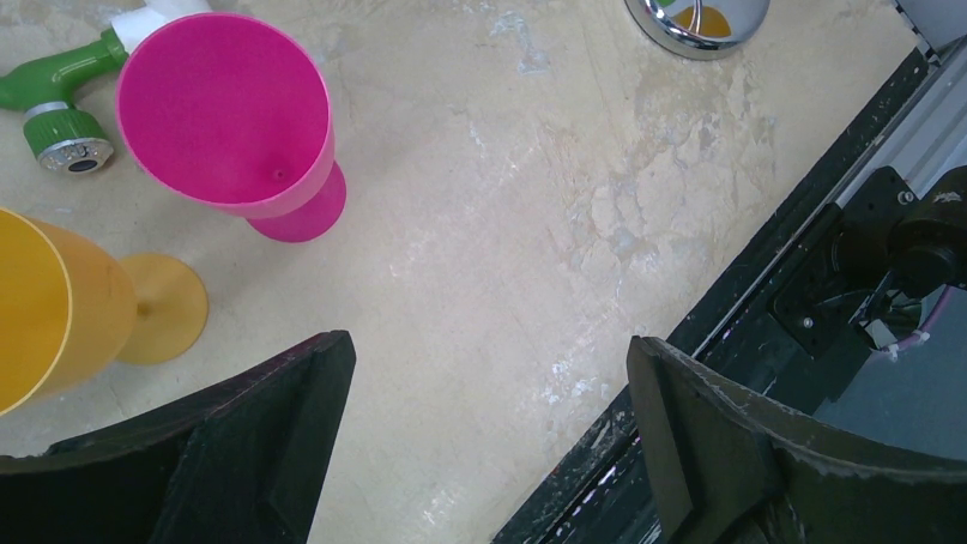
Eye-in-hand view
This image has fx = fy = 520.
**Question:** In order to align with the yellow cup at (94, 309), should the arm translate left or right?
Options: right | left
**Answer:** left

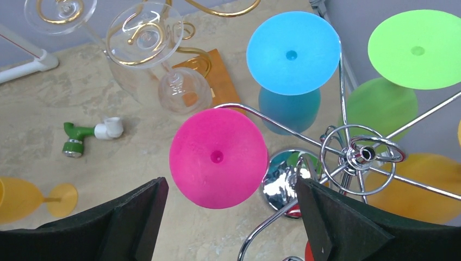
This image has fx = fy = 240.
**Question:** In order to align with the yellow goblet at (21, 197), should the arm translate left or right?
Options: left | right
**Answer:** left

